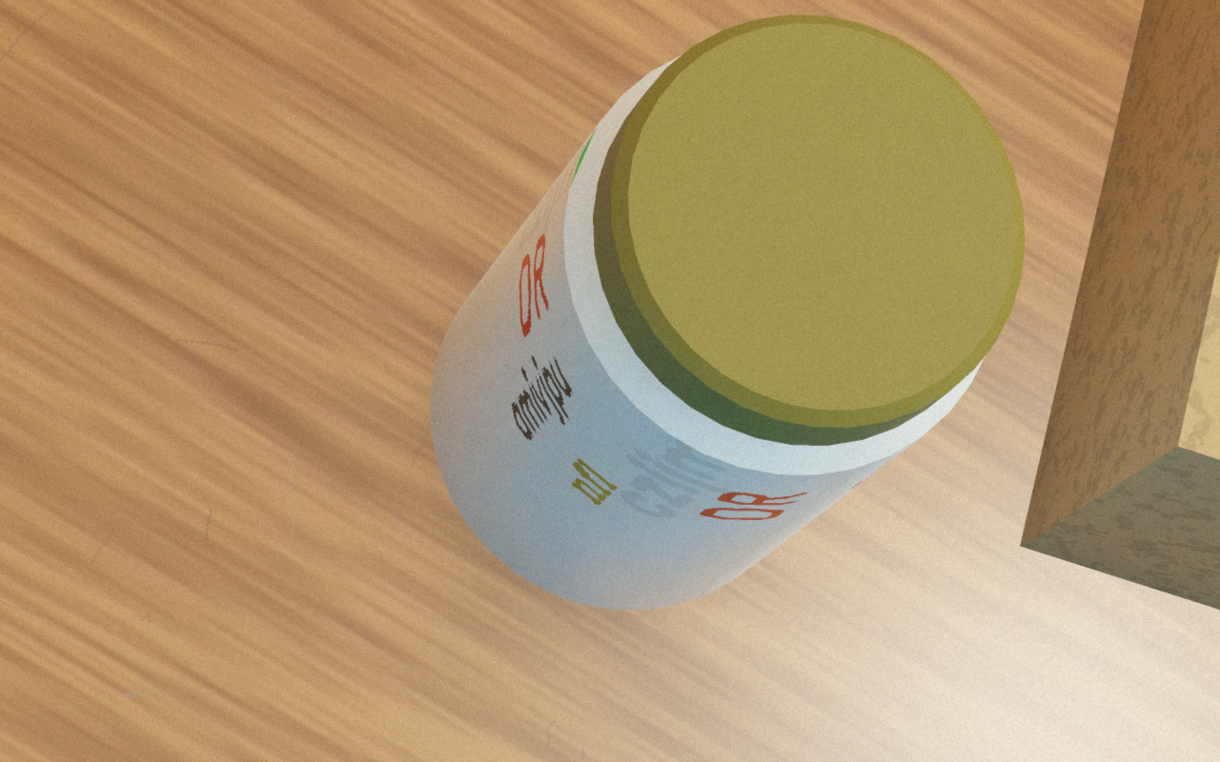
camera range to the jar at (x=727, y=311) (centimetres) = 56.1
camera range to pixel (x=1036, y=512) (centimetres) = 69.6
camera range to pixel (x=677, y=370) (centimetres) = 56.3
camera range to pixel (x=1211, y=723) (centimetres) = 70.0
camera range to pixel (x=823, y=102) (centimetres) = 57.3
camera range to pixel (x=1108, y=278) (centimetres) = 69.7
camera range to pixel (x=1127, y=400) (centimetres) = 66.4
